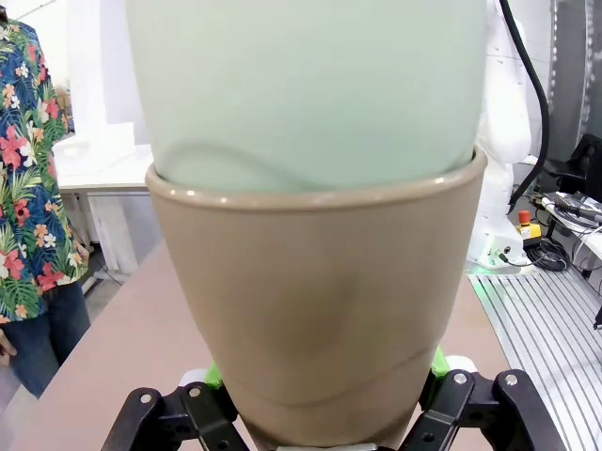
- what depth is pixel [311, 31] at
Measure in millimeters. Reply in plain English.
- From the lens, pixel [311, 31] is about 39 mm away.
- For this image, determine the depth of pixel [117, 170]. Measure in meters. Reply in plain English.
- The distance from the camera to pixel [117, 170] is 1.231 m.
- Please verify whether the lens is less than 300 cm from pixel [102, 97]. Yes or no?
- Yes.
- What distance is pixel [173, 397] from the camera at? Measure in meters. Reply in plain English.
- Pixel [173, 397] appears at a camera distance of 0.094 m.
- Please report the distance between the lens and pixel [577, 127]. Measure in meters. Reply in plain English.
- From the viewpoint of this photo, pixel [577, 127] is 2.522 m away.
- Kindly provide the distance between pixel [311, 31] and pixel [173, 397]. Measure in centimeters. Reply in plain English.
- A straight line from pixel [311, 31] to pixel [173, 397] would be 10.5 cm long.
